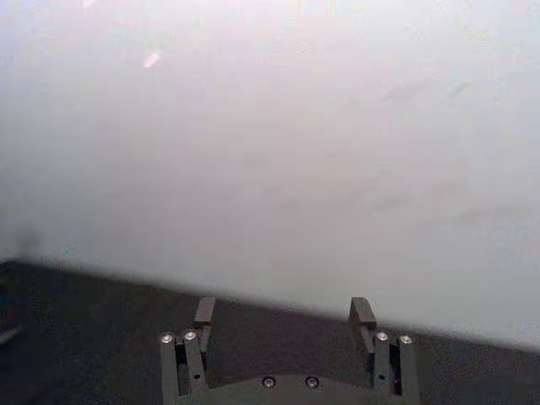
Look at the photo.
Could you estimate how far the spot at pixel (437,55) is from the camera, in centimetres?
30.2 cm.
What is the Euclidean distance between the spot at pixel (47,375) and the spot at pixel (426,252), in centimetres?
48.9 cm.
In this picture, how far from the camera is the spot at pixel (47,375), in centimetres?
41.8 cm.
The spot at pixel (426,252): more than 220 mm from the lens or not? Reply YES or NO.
YES.
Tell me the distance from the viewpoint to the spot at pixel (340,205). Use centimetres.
39.7 cm.
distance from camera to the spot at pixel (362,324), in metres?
0.144 m.
